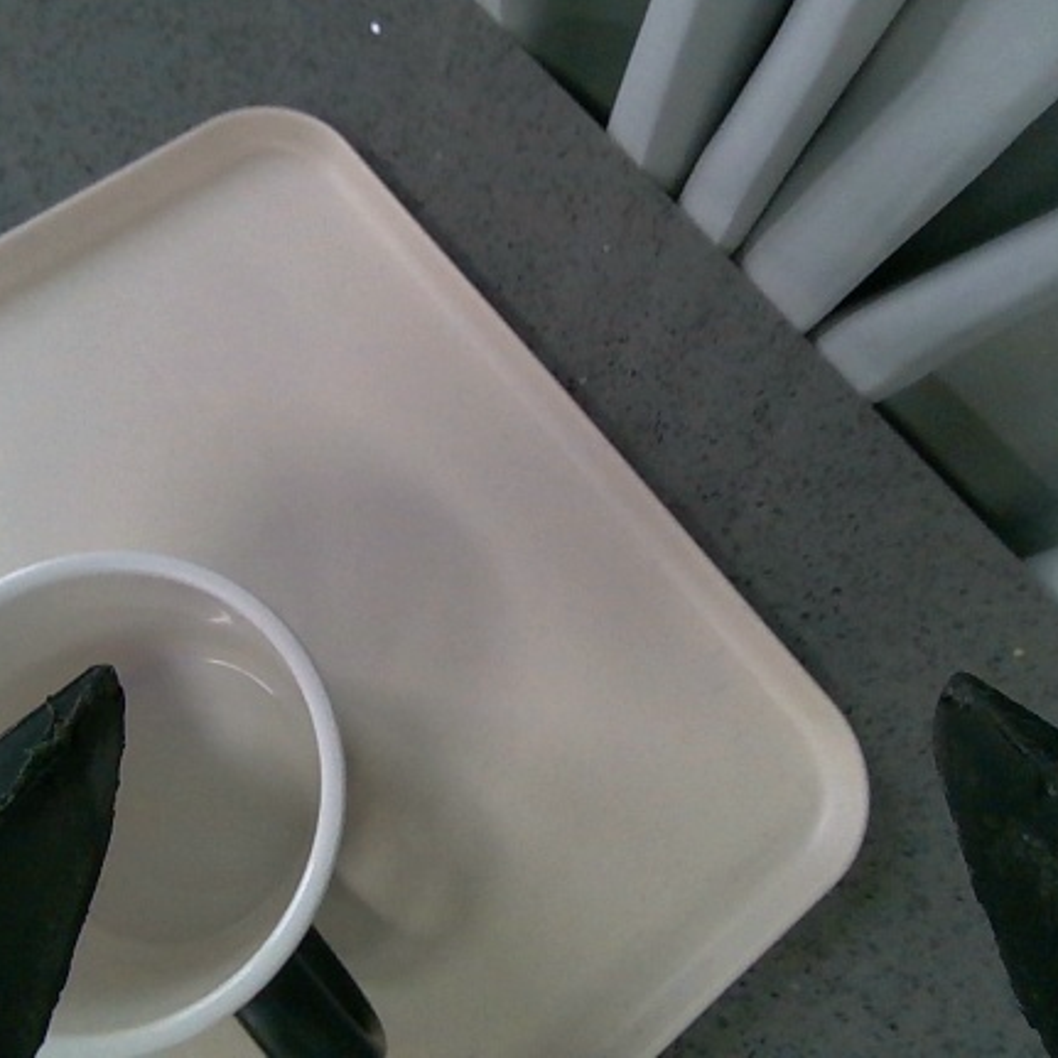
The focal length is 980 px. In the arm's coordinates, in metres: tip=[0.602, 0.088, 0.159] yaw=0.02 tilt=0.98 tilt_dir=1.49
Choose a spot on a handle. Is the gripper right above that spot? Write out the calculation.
Handle: pixel (310, 1010)
Going straight down, the gripper lands at: (373, 851)
Gap right in the image ≈ -0.017 m
Gap up in the image ≈ -0.036 m
Image right, in the arm's axes = (cos(yaw), sin(yaw)) = (cos(0.02), sin(0.02)) = (1.000, 0.020)
Image up, in the arm's axes = (-sin(yaw), cos(yaw)) = (-0.020, 1.000)
Move = gap right × image right + gap up × image up = -0.017 × (1.000, 0.020) + (-0.036) × (-0.020, 1.000) = (-0.016, -0.036) m
Target = tip + move = (0.602, 0.088) + (-0.016, -0.036) = (0.586, 0.052) m
Distance to move = √((-0.016)² + (-0.036)²) = 0.039 m
Lined up (within 0.02 m)? 0.039 ≥ 0.02, so no
